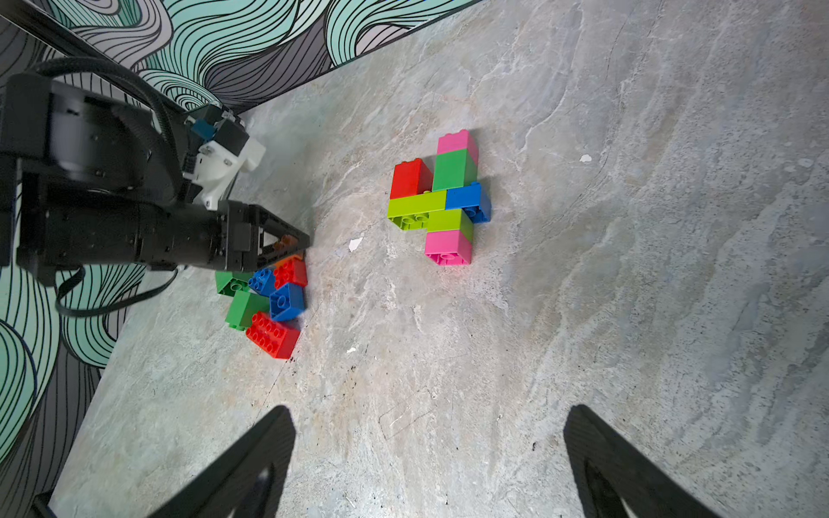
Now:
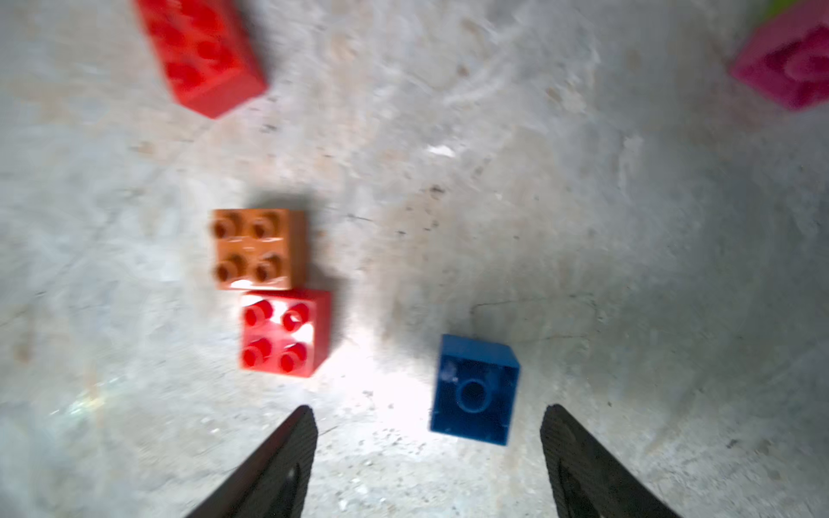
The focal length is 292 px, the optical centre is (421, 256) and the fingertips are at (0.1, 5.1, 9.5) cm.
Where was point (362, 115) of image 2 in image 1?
[323, 350]
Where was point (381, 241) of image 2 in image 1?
[337, 403]
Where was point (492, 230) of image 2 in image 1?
[376, 375]
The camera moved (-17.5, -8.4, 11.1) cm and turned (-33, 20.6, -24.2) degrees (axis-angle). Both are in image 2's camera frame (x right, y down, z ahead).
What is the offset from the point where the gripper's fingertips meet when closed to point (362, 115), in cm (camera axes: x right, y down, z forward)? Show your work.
Same point in image 1: (323, 350)
Lens distortion: small
With the camera's turn undone = (323, 350) rotated by (33, -20.6, 24.2) degrees = (178, 91)
Parallax in x = 178 − 362 = -184 px
Pixels from centre = 178 − 421 = -243 px
Depth = (focal length × move right − pixels from centre × move ahead) / parallax = (292 × (-17.5) − (-243) × 11.1) / (-184) = (-5110 − (-2697.3)) / (-184) = -2412.7 / (-184) = 13.1 cm
Right of the camera ≈ -2.7 cm
Down from the camera ≈ -5.9 cm
From the fingertips = (right, down, depth) − fingertips = (-2.7, -5.9, 13.1) − (0.1, 5.1, 9.5) = (-2.8, -11.0, 3.6) cm
Between the fingers? no
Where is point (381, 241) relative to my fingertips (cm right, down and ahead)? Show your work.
Same point in image 1: (337, 403)
Lens distortion: small
With the camera's turn undone = (337, 403) rotated by (33, -20.6, 24.2) degrees = (191, 161)
Parallax in x = 191 − 381 = -190 px
Pixels from centre = 191 − 421 = -230 px
Depth = (focal length × move right − pixels from centre × move ahead) / parallax = (292 × (-17.5) − (-230) × 11.1) / (-190) = (-5110 − (-2553)) / (-190) = -2557 / (-190) = 13.5 cm
Right of the camera = (x − centre x) × depth / focal length = (381 − 421) × 13.5 / 292 = -1.8 cm
Down from the camera = (y − centre y) × depth / focal length = (241 − 256) × 13.5 / 292 = -0.7 cm
From the fingertips = (right, down, depth) − fingertips = (-1.8, -0.7, 13.5) − (0.1, 5.1, 9.5) = (-1.9, -5.8, 4.0) cm
Between the fingers? no
